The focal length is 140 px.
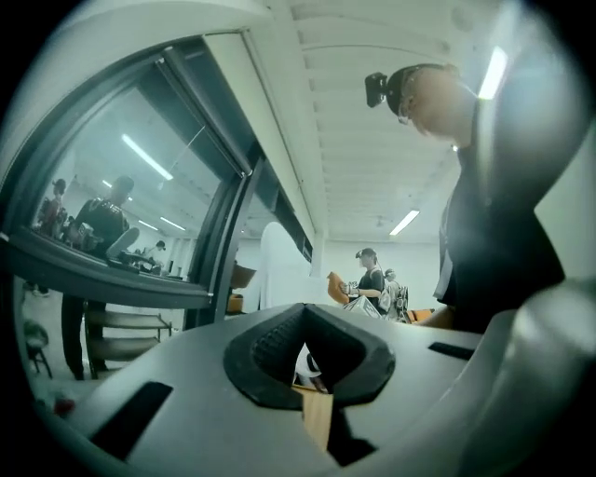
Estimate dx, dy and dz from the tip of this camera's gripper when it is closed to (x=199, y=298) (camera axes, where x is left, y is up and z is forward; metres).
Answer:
(0.482, -0.236, 0.434)

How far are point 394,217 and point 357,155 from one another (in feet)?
6.328

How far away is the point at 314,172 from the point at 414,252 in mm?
4016

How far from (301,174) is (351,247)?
2986 mm

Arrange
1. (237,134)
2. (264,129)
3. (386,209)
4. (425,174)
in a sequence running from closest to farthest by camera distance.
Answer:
1. (237,134)
2. (264,129)
3. (425,174)
4. (386,209)

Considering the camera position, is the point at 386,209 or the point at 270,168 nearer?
the point at 270,168

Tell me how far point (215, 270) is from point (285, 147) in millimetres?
1365

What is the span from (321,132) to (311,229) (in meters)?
1.841

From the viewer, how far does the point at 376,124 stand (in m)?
1.238

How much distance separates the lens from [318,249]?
3.352m

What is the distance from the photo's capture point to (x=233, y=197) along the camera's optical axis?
78.3 centimetres

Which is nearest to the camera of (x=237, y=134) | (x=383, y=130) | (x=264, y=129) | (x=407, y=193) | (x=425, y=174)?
(x=237, y=134)

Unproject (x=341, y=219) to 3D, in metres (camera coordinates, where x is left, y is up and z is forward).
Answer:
(-0.974, 0.424, 3.300)

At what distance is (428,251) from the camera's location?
351.1 centimetres

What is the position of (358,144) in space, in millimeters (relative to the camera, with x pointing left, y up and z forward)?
(-735, 1188, 1547)

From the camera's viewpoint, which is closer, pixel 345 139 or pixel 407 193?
pixel 345 139

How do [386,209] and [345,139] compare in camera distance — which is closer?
[345,139]

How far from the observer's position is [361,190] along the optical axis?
2319mm

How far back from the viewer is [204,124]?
0.485 metres

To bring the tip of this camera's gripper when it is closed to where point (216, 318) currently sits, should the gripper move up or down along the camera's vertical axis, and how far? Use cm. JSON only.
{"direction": "down", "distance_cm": 36.0}

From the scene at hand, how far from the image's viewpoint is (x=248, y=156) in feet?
2.922

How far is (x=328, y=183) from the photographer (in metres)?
2.295

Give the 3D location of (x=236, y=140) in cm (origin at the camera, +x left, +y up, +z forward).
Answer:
(40.6, 60.6, 73.1)

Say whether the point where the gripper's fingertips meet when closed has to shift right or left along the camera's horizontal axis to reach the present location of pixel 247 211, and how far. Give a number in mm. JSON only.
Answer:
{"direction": "left", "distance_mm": 353}

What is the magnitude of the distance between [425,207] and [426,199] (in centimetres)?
25.9

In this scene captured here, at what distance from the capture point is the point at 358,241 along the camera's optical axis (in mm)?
4113

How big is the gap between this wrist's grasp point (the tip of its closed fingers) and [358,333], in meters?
0.053
